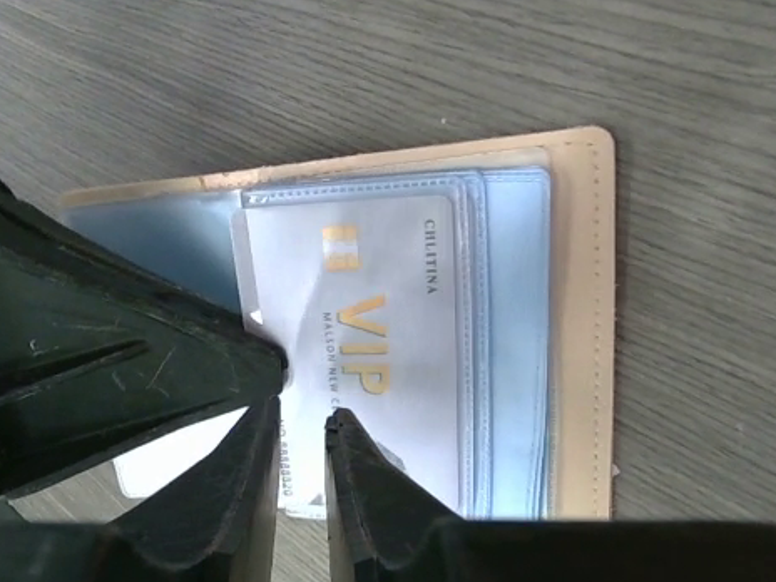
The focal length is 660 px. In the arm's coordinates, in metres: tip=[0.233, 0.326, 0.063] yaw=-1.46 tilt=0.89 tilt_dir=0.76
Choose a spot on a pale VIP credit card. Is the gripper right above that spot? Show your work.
Pale VIP credit card: at (352, 288)
Spot straight below the gripper: (356, 393)
Error right in the picture: about -0.001 m
Error up in the picture: about 0.027 m
Picture right, in the arm's axes = (cos(yaw), sin(yaw)) = (cos(-1.46), sin(-1.46)) = (0.111, -0.994)
Picture up, in the arm's axes = (-sin(yaw), cos(yaw)) = (0.994, 0.111)
Move = error right * picture right + error up * picture up = -0.001 * (0.111, -0.994) + 0.027 * (0.994, 0.111) = (0.027, 0.004) m
New position = tip + move = (0.233, 0.326) + (0.027, 0.004) = (0.260, 0.330) m
Distance to move = sqrt(0.027^2 + 0.004^2) = 0.027 m
Lined up (within 0.02 m)? 0.027 >= 0.02, so no
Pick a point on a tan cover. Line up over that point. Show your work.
Tan cover: at (579, 154)
Spot straight below the gripper: (356, 393)
Error right in the picture: about 0.045 m
Error up in the picture: about 0.059 m
Picture right, in the arm's axes = (cos(yaw), sin(yaw)) = (cos(-1.46), sin(-1.46)) = (0.111, -0.994)
Picture up, in the arm's axes = (-sin(yaw), cos(yaw)) = (0.994, 0.111)
Move = error right * picture right + error up * picture up = 0.045 * (0.111, -0.994) + 0.059 * (0.994, 0.111) = (0.064, -0.038) m
New position = tip + move = (0.233, 0.326) + (0.064, -0.038) = (0.297, 0.288) m
Distance to move = sqrt(0.064^2 + (-0.038)^2) = 0.074 m
Lined up already (within 0.02 m)? 0.074 >= 0.02, so no
